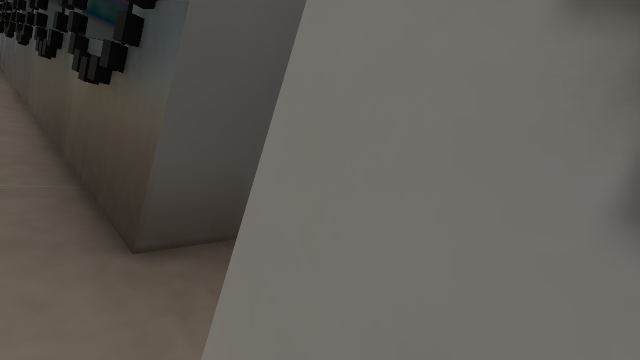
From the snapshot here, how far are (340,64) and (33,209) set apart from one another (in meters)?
0.716

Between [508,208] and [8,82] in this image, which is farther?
[8,82]

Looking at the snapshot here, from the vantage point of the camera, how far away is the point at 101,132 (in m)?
0.658

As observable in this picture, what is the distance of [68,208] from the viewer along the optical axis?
23.30 inches

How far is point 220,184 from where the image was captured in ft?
1.990

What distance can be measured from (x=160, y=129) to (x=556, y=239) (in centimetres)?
53.3

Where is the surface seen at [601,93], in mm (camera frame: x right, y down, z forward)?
(103, -32, 99)

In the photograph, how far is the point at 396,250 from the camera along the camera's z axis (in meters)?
0.140

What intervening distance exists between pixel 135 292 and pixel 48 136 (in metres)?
0.966

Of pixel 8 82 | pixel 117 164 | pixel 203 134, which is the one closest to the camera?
pixel 203 134

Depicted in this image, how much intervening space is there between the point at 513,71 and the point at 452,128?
0.105 feet

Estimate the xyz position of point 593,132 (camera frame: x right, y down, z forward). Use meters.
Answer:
(0.101, -0.017, 0.100)

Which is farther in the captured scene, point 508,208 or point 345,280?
point 345,280

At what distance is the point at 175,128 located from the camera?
0.491 m

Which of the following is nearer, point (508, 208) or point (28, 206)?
point (508, 208)

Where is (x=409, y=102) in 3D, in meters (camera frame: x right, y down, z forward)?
(0.046, -0.040, 0.141)

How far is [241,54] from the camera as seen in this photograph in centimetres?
53.6

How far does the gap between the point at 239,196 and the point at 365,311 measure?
1.832 ft

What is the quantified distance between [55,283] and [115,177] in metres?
0.253

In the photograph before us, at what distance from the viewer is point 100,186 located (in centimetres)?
64.1

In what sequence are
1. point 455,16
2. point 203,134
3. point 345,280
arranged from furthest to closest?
point 203,134 → point 345,280 → point 455,16

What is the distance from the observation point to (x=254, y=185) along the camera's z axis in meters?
0.208

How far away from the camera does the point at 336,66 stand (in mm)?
169
